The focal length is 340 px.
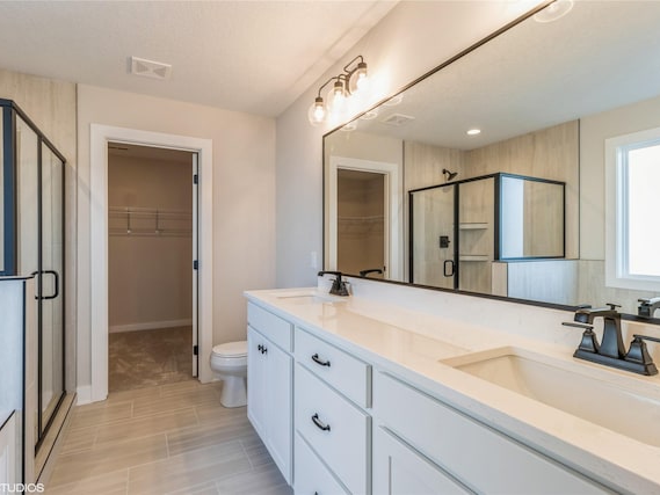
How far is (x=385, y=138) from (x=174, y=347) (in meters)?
3.36

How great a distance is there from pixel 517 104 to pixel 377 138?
797 mm

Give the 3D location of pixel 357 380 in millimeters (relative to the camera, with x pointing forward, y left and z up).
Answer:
(1059, -86, -415)

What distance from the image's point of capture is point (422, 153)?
161 centimetres

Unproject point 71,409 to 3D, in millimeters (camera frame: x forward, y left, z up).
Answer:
(2328, 1804, -1132)

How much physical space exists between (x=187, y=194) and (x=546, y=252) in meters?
4.65

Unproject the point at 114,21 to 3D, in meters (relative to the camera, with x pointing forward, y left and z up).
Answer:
(1.81, 1.17, 1.22)

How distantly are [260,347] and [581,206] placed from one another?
5.14 ft

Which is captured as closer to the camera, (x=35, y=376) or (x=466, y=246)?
(x=466, y=246)

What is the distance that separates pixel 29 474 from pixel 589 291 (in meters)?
2.32

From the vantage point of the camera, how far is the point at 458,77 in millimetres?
1402

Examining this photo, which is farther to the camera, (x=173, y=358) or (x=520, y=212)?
(x=173, y=358)

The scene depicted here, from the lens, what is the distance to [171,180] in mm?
4708

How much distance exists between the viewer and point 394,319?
1.49 m

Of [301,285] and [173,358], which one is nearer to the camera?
[301,285]

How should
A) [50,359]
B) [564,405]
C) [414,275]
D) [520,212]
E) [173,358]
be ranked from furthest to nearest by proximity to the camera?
1. [173,358]
2. [50,359]
3. [414,275]
4. [520,212]
5. [564,405]

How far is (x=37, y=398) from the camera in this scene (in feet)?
6.01

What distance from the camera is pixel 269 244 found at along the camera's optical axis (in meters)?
3.21

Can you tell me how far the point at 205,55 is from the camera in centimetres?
215

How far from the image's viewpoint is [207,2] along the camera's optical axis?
1687 millimetres

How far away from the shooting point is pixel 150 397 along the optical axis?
2.60 metres

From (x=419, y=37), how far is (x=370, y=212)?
88 centimetres

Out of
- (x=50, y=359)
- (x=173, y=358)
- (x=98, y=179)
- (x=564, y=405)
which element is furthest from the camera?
(x=173, y=358)
